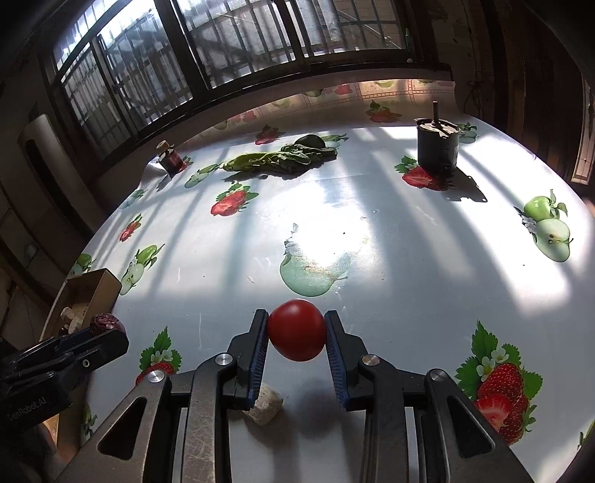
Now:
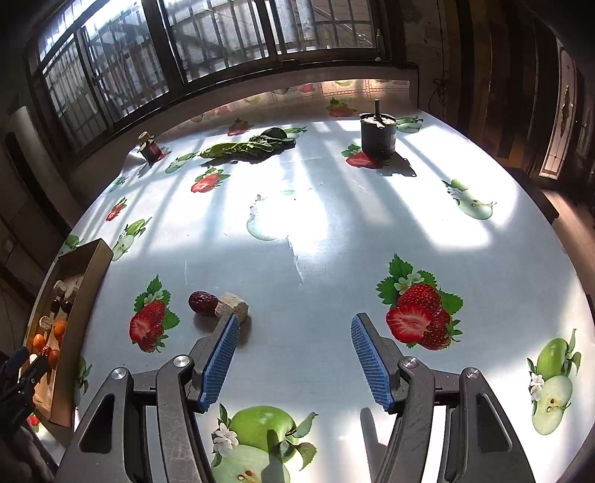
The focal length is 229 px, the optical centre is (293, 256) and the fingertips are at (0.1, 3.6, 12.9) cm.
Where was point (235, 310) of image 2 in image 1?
[265, 412]
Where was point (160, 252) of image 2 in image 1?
[170, 295]
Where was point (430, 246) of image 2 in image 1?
[516, 305]
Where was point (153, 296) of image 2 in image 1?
[161, 355]
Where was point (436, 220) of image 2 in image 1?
[518, 266]
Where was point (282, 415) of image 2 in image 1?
out of view
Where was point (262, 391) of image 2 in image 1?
out of view
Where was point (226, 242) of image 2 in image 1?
[252, 292]
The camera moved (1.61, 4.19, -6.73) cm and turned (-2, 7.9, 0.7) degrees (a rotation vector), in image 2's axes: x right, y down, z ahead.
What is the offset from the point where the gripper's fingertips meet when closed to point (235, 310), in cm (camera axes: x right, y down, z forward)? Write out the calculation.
Match in image 1: (265, 412)
Lens distortion: too large to triangulate
Depth by eye ≈ 17.4 cm
Right of the camera ≈ -4.7 cm
Down from the camera ≈ 4.2 cm
Offset = (right, down, depth) − fingertips = (-4.7, 4.2, 17.4) − (0.1, 3.6, 12.9) = (-4.8, 0.6, 4.5) cm
If I closed now, would that point be between the fingertips? no
